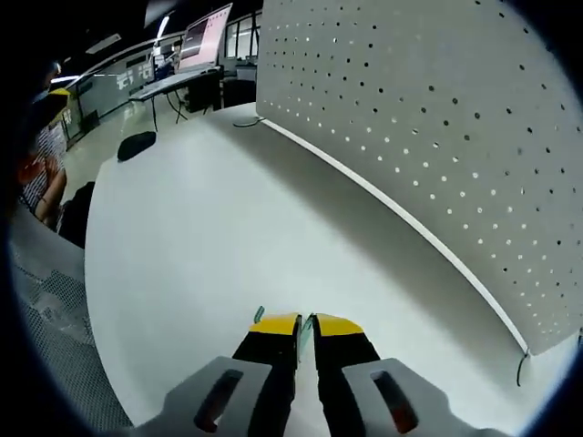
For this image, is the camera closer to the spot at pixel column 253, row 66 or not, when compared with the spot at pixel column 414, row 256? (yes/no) no
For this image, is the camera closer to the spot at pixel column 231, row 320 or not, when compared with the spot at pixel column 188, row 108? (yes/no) yes
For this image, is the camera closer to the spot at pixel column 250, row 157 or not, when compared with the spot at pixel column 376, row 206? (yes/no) no
